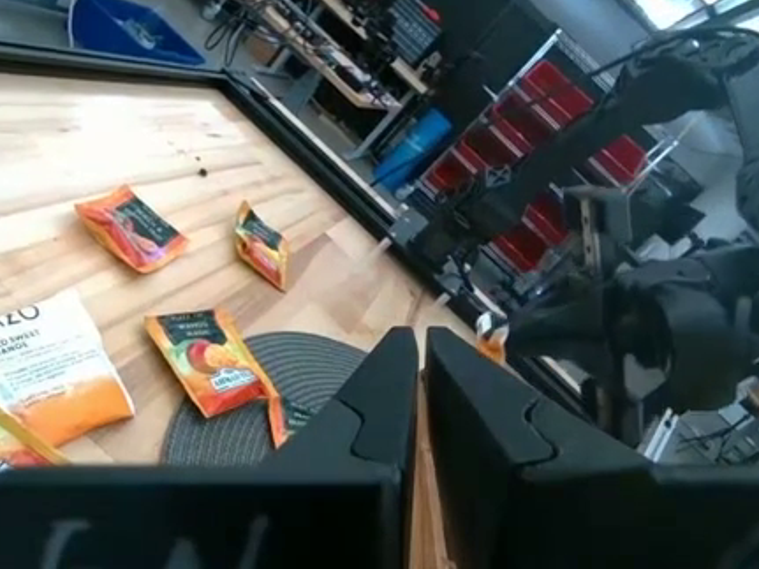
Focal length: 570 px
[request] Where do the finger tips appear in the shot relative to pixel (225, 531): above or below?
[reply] above
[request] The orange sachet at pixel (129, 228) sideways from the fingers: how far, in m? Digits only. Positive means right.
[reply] -0.182
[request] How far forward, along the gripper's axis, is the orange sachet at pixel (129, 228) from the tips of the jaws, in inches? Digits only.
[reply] 11.4
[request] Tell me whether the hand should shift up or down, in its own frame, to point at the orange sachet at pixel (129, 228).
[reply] down
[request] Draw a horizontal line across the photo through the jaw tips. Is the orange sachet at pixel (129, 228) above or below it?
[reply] above
